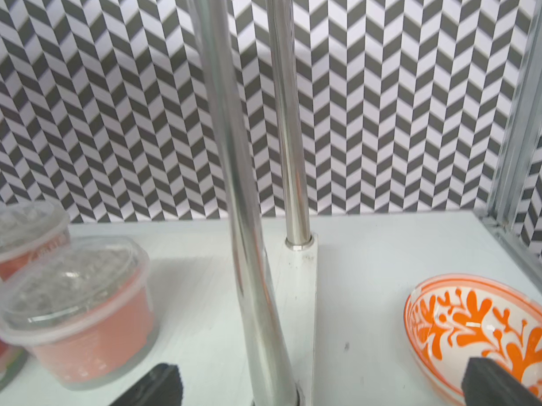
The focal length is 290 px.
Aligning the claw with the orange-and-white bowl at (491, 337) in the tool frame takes 0.157 metres to the right and 0.126 metres down.
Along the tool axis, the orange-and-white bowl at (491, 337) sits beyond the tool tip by 0.120 metres.
